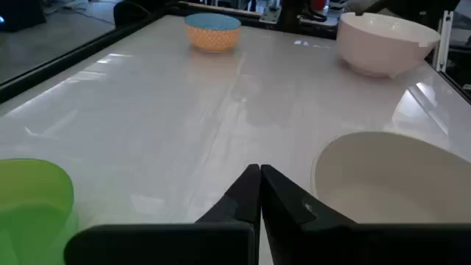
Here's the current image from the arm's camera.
**To get my fingers lined up with the bright green bowl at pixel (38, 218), which way and how far do I move sideways, in centimeters? Use a full sentence.**
The side-to-side move that centers the gripper on the bright green bowl is 19.9 centimeters to the left.

**How much approach distance remains between the fingertips and the bright green bowl, in centimeters? Use a full sentence.**
Looking down the gripper's axis, the fingertips are behind the bright green bowl by 8.6 centimeters.

